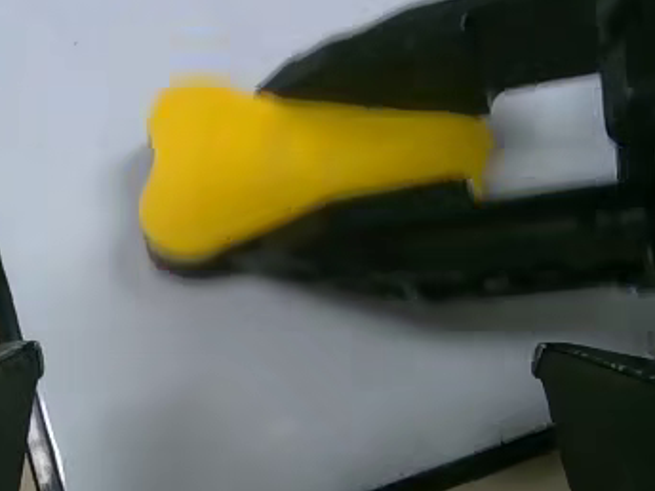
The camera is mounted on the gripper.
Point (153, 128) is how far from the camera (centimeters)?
14.0 centimeters or so.
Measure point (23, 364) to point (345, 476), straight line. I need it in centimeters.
About 7.5 centimeters.
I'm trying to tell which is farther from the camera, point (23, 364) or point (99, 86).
Point (99, 86) is farther.
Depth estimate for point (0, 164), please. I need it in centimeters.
Roughly 15.8 centimeters from the viewpoint.
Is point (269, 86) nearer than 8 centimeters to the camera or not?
no
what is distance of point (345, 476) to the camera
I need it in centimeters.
Somewhere near 14.8 centimeters.
